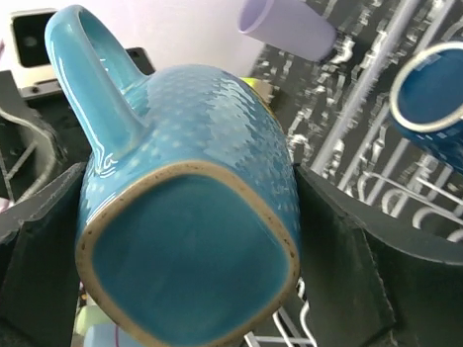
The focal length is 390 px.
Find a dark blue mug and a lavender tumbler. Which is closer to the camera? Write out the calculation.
Dark blue mug: at (450, 93), depth ≈ 26.3 cm
Lavender tumbler: at (275, 17), depth ≈ 51.8 cm
Comparison: 26.3 < 51.8
Answer: dark blue mug
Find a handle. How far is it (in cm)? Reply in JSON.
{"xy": [94, 69], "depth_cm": 11.1}
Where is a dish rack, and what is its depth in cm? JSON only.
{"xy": [417, 190], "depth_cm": 37.2}
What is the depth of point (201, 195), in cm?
8.9
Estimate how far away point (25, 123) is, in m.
0.219
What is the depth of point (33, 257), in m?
0.085
